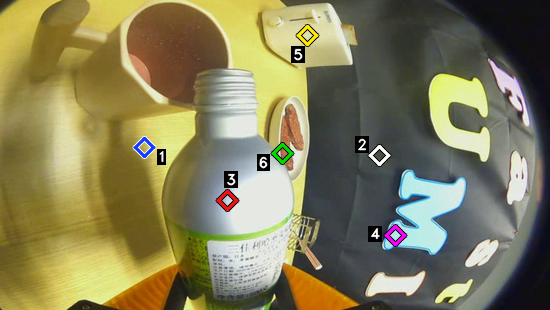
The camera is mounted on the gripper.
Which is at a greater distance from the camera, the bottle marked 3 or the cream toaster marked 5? In this photo, of the bottle marked 3 and the cream toaster marked 5, the more distant one is the cream toaster.
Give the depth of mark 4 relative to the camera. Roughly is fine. From the look of it, mark 4 is 0.63 m from the camera.
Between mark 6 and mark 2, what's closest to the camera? When mark 6 and mark 2 are compared by distance to the camera, the closer is mark 6.
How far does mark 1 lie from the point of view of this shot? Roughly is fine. From the look of it, mark 1 is 0.19 m from the camera.
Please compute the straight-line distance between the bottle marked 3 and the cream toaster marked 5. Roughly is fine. The segment joining the bottle marked 3 and the cream toaster marked 5 has a length of 0.41 m.
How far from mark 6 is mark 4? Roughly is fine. The segment joining mark 4 and mark 6 has a length of 0.58 m.
